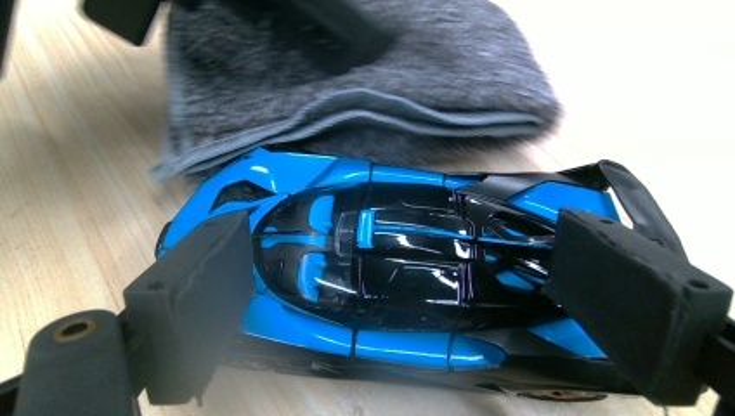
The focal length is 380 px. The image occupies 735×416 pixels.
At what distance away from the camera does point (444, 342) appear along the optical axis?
0.094 meters

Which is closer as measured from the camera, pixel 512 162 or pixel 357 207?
pixel 357 207

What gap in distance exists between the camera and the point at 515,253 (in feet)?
0.331

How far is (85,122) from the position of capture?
0.517ft

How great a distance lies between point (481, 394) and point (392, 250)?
0.175ft

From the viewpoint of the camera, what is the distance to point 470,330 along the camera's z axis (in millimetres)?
95

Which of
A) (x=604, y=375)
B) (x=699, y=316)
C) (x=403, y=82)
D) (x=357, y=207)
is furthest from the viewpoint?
(x=403, y=82)

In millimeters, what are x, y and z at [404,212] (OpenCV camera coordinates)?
(11, 1, 105)

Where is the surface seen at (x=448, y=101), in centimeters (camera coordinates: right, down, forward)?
(2.8, -3.7, 13.1)

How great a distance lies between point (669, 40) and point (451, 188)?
204mm

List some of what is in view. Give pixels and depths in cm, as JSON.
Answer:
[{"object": "blue toy car", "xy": [408, 260], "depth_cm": 9.7}]

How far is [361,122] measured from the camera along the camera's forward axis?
0.131 m

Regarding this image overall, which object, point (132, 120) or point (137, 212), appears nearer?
point (137, 212)

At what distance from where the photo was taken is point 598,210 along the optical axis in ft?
0.362

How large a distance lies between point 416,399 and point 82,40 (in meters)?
0.222

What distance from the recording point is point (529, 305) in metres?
0.097

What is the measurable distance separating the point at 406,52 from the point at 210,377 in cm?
11.8

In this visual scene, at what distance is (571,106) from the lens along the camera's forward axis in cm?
18.2
